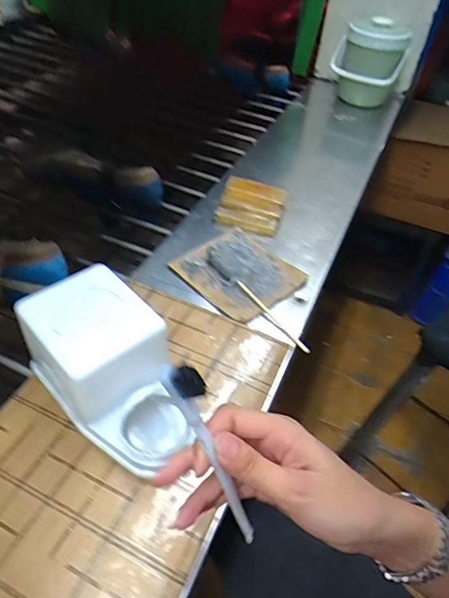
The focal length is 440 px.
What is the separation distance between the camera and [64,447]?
0.412m

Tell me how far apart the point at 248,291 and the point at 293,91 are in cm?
84.0

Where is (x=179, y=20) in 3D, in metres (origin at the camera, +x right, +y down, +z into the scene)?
(-0.120, -0.746, 1.182)

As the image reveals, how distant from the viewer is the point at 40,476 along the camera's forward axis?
0.394 meters

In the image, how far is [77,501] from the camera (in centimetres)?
38.2

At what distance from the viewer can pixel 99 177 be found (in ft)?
2.444

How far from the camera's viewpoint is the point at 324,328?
5.485 feet

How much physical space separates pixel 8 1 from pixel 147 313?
149.8 centimetres

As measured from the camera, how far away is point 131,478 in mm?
397

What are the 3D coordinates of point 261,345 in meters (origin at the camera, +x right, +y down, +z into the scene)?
(0.044, 0.055, 0.522)

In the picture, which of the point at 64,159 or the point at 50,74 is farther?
the point at 50,74

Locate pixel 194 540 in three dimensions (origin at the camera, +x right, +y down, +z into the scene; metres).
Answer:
(-0.025, 0.202, 0.369)

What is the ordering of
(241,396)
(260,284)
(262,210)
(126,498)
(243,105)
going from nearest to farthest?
(126,498) → (241,396) → (260,284) → (262,210) → (243,105)

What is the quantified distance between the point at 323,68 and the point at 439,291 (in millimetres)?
888

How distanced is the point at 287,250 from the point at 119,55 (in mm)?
971

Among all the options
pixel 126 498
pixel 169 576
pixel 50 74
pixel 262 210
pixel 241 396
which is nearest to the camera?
pixel 169 576

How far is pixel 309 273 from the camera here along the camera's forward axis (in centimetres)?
62.4

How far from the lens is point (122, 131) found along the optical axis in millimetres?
1268

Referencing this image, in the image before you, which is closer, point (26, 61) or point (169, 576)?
point (169, 576)

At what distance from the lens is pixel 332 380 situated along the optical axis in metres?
1.500

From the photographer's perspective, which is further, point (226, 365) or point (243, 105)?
point (243, 105)

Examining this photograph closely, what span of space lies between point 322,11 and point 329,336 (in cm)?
102.9

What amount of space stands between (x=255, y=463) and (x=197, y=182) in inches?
27.61
